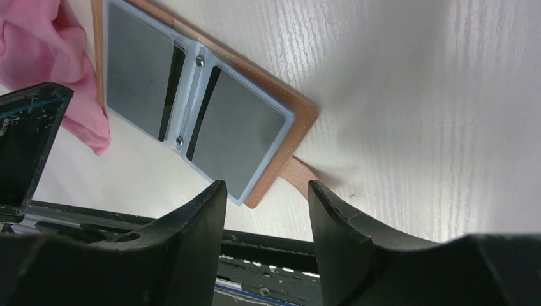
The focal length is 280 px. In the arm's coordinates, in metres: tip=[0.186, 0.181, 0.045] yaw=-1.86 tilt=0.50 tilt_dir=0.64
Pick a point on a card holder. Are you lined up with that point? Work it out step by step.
Card holder: pixel (190, 92)
Where the gripper would land: (289, 152)
Offset right in the picture ≈ -0.066 m
Offset up in the picture ≈ 0.032 m
Picture right, in the arm's axes = (cos(yaw), sin(yaw)) = (cos(-1.86), sin(-1.86)) = (-0.285, -0.958)
Picture up, in the arm's axes = (-sin(yaw), cos(yaw)) = (0.958, -0.285)
Move = offset right × picture right + offset up × picture up = -0.066 × (-0.285, -0.958) + 0.032 × (0.958, -0.285) = (0.049, 0.054) m
Target = tip + move = (0.186, 0.181) + (0.049, 0.054) = (0.235, 0.235) m
Length of the move = √(0.049² + 0.054²) = 0.073 m
Lined up (within 0.02 m)? 0.073 ≥ 0.02, so no
